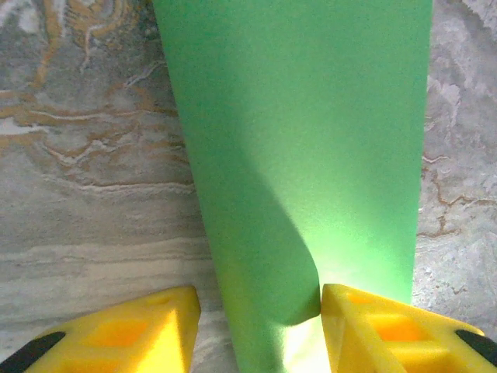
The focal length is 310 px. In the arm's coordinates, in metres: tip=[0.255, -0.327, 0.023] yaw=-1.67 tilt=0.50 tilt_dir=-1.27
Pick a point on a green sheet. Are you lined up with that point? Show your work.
Green sheet: at (299, 95)
Where the gripper would land: (250, 294)
Offset right in the picture ≈ 0.015 m
Offset up in the picture ≈ 0.061 m
Picture right, in the arm's axes = (cos(yaw), sin(yaw)) = (cos(-1.67), sin(-1.67)) = (-0.099, -0.995)
Picture up, in the arm's axes = (-sin(yaw), cos(yaw)) = (0.995, -0.099)
Move = offset right * picture right + offset up * picture up = 0.015 * (-0.099, -0.995) + 0.061 * (0.995, -0.099) = (0.059, -0.021) m
New position = tip + move = (0.255, -0.327) + (0.059, -0.021) = (0.314, -0.348) m
Length of the move = sqrt(0.059^2 + (-0.021)^2) = 0.063 m
Lined up (within 0.02 m)? 0.063 >= 0.02, so no
